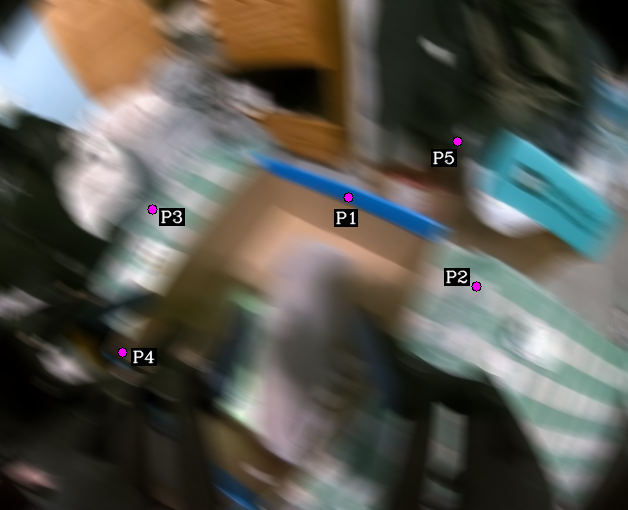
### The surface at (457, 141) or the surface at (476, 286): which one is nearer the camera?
the surface at (476, 286)

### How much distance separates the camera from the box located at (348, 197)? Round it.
approx. 24 centimeters

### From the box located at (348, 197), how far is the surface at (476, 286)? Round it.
approx. 19 centimeters

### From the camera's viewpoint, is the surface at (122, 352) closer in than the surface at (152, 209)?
yes

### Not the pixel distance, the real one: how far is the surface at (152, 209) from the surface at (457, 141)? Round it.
approx. 73 centimeters

